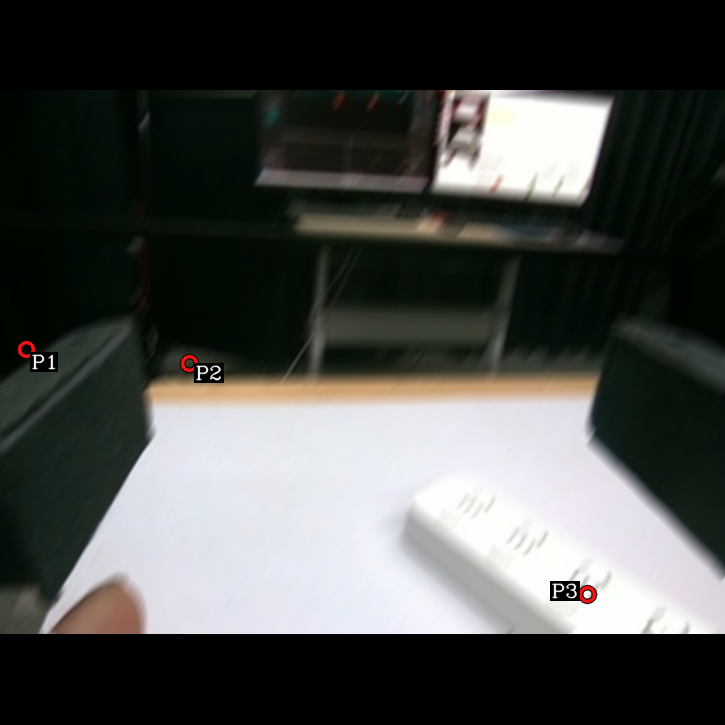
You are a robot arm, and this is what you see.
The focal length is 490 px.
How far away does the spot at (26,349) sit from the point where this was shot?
About 132 centimeters.

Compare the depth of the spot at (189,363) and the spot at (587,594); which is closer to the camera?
The spot at (587,594).

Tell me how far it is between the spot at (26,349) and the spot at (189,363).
About 107 centimeters.

